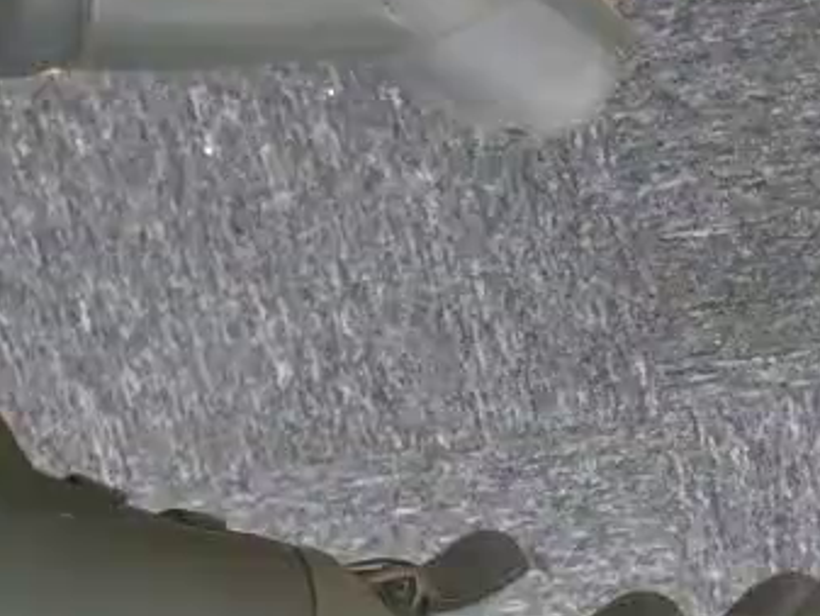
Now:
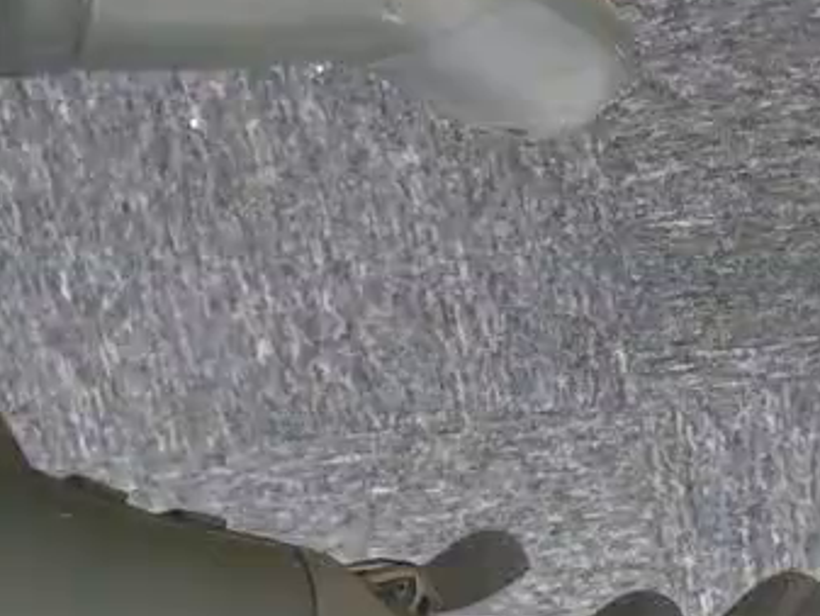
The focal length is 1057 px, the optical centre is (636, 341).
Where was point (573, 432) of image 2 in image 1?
[594, 447]
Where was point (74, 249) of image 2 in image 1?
[93, 280]
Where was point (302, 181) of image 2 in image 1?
[318, 203]
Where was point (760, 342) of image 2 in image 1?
[780, 349]
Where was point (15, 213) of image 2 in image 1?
[34, 246]
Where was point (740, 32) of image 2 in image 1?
[750, 40]
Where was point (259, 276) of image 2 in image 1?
[276, 300]
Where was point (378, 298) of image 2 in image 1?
[395, 318]
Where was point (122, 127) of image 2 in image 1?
[137, 157]
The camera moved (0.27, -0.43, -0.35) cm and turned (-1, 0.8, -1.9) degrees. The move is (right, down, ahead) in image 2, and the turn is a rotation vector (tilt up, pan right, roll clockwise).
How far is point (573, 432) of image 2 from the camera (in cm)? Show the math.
In image 1: (594, 447)
Lens distortion: small
With the camera's turn undone = (594, 447) rotated by (1, -0.8, 1.9) degrees = (576, 427)
Shift in y = 427 - 432 = -5 px, too small to triangulate
Estimated depth ≈ 79.0 cm
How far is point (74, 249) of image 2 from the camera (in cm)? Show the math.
In image 1: (93, 280)
Lens distortion: small
With the camera's turn undone = (93, 280) rotated by (1, -0.8, 1.9) degrees = (76, 243)
Shift in y = 243 - 249 = -6 px, too small to triangulate
Estimated depth ≈ 76.3 cm
